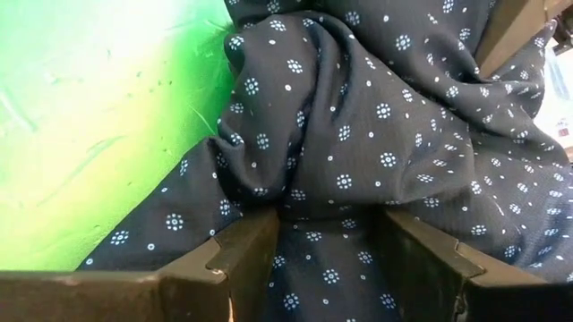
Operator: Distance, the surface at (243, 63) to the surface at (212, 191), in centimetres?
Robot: 4.3 cm or so.
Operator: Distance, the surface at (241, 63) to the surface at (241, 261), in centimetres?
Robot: 6.5 cm or so.
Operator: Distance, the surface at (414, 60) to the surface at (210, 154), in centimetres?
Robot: 8.2 cm or so.
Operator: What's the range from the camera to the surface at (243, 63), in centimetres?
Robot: The camera is 9.5 cm from the surface at (243, 63).
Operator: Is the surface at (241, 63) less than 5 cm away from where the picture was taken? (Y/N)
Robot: N
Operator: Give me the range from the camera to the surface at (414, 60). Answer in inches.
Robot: I'd say 4.2 in.
